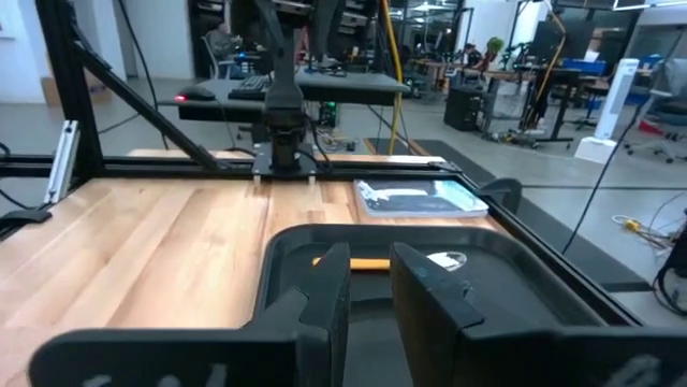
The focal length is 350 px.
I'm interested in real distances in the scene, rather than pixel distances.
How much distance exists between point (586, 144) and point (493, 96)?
47.10 inches

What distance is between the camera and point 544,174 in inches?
131.22

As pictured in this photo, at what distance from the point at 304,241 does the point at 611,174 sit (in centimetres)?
410.8

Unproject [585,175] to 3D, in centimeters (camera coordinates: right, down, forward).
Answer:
(242.1, -19.5, 340.5)

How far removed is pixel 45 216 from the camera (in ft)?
1.648

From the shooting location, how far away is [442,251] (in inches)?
19.53

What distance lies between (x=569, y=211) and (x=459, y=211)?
8.454 ft

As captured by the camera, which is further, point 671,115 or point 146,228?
point 671,115

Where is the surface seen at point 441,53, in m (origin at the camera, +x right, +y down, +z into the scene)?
(1.446, -2.047, 4.972)

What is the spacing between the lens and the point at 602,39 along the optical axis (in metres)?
4.598

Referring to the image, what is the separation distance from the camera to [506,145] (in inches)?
164.60

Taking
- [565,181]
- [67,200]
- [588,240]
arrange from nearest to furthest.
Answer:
[67,200] < [588,240] < [565,181]

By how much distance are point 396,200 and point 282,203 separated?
0.664 ft

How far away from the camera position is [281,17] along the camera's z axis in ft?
1.143

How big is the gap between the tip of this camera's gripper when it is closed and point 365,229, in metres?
0.397

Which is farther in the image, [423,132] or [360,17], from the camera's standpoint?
[423,132]

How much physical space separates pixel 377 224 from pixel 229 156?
0.438 meters

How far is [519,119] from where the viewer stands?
4.601 meters

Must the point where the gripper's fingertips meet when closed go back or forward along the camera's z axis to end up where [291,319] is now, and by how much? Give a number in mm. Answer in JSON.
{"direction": "back", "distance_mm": 49}

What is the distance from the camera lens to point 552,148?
420.4 cm

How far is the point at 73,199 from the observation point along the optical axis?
1.857 ft

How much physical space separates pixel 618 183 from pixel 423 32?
10.210ft

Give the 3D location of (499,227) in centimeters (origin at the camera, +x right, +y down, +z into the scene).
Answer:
(26.2, 5.3, 57.0)

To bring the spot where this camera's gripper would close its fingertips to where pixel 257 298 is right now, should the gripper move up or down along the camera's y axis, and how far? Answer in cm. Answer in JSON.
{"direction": "down", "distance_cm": 8.8}

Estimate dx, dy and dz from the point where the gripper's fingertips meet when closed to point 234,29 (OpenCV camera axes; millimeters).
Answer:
(-112, -177, 220)

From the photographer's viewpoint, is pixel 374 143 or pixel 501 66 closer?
pixel 374 143

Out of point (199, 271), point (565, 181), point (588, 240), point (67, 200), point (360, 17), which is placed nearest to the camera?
point (360, 17)
